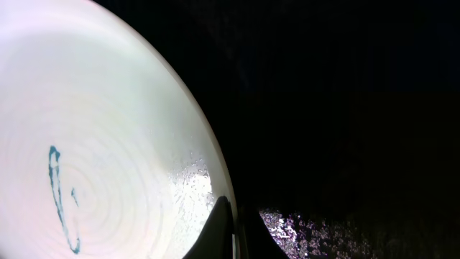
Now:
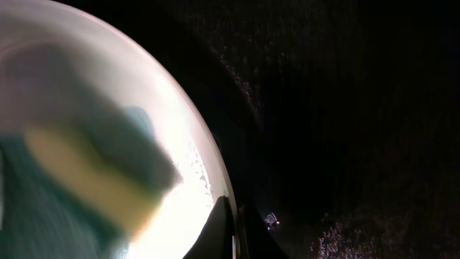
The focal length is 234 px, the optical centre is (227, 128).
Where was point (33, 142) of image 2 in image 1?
out of view
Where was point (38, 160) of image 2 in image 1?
out of view
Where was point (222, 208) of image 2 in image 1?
on the gripper
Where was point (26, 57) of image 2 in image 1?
out of view
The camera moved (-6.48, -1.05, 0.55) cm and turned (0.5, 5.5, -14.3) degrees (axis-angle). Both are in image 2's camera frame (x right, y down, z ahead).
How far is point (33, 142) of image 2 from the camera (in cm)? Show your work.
Match in image 1: out of view, so can't triangulate
Depth by eye: about 12.2 cm
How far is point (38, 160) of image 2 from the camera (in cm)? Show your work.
Match in image 1: out of view, so can't triangulate
Depth by eye: about 12.4 cm
